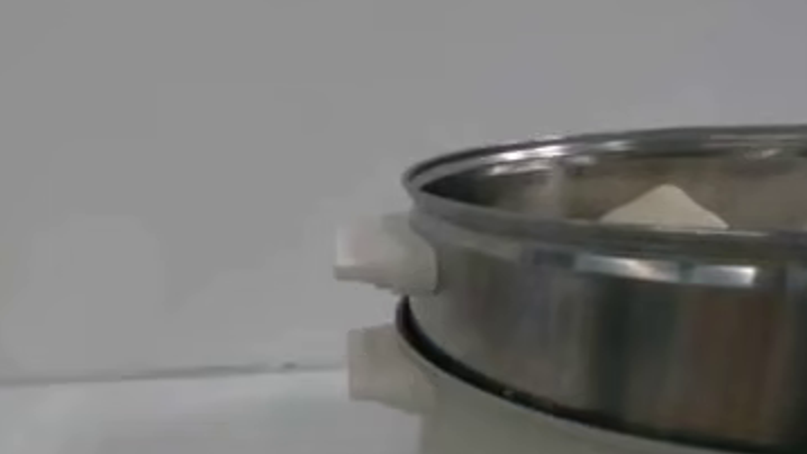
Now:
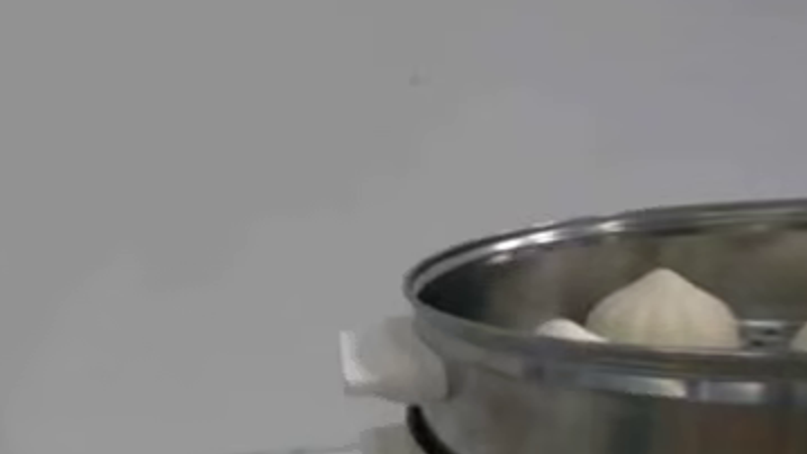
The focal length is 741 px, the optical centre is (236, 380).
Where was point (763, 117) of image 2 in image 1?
[793, 48]
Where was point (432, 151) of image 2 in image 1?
[448, 62]
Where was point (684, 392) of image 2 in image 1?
[677, 276]
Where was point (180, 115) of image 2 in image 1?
[191, 5]
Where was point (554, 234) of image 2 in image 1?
[560, 149]
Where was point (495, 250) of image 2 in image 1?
[500, 160]
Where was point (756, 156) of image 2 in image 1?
[781, 89]
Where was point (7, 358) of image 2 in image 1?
[1, 251]
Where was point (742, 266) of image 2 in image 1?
[752, 190]
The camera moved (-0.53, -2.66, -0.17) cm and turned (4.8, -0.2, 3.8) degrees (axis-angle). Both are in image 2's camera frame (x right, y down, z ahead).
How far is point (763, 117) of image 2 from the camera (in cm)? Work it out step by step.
Same point in image 1: (793, 48)
Lens distortion: too large to triangulate
Depth by eye ≈ 59.3 cm
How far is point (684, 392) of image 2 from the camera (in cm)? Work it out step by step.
Same point in image 1: (677, 276)
Lens distortion: small
With the camera's turn undone = (677, 276) rotated by (-4.8, 0.2, -3.8) degrees = (670, 310)
Shift in y = 310 − 392 = -82 px
Pixels from centre = 310 − 380 = -70 px
Depth = (focal length × move down − pixels from centre × move ahead) / shift = (741 × (-2.66) − (-70) × (-0.17)) / (-82) = (-1971.06 − 11.9) / (-82) = -1982.96 / (-82) = 24.2 cm
